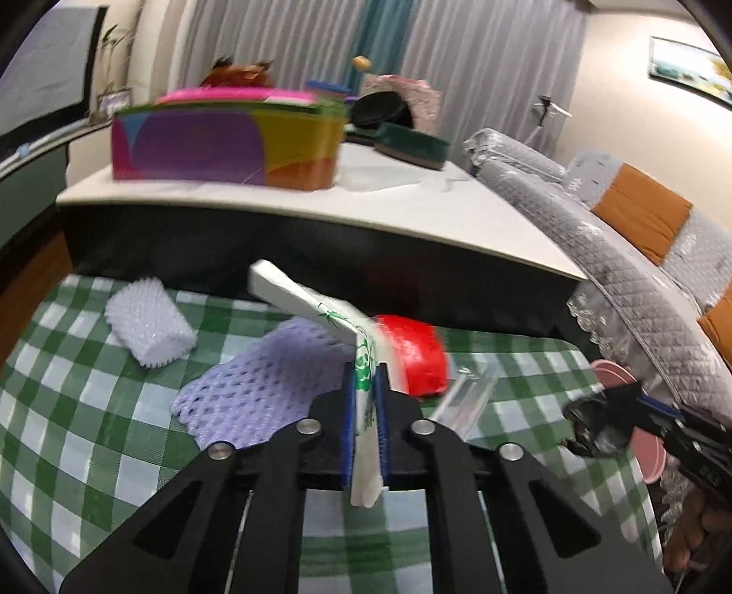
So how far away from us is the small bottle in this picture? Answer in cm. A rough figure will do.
I don't see the small bottle anywhere in the frame.
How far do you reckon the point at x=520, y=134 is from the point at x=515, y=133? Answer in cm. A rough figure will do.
~4 cm
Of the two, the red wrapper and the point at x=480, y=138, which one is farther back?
The more distant is the point at x=480, y=138.
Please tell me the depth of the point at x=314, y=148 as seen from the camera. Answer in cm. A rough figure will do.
Estimated at 21 cm.
